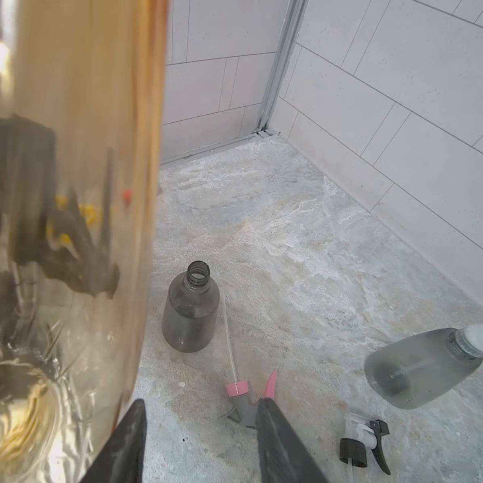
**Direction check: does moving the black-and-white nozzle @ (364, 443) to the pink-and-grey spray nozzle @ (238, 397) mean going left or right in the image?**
left

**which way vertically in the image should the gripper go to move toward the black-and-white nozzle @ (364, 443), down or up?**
down

